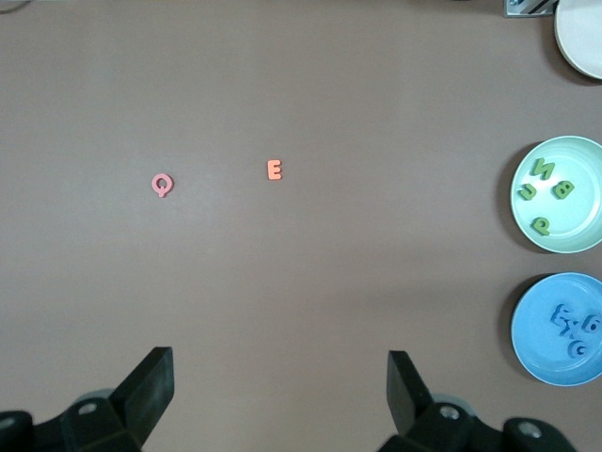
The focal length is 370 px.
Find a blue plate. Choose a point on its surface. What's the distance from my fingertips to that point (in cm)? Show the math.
Where the fingertips would meet: pixel (281, 367), depth ~ 16.4 cm
Blue plate: pixel (557, 320), depth ~ 63.8 cm
Forward = object depth - fingertip depth = 63.8 - 16.4 = 47.4 cm
Right of the fingertips ~ 45.8 cm
Down from the fingertips ~ 9.8 cm
Total distance = sqrt(forward**2 + right**2 + down**2) = sqrt(47.4**2 + 45.8**2 + 9.8**2) = 66.6 cm
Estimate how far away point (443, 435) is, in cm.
9.4
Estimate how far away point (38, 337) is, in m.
0.61
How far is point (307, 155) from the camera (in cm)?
62.2
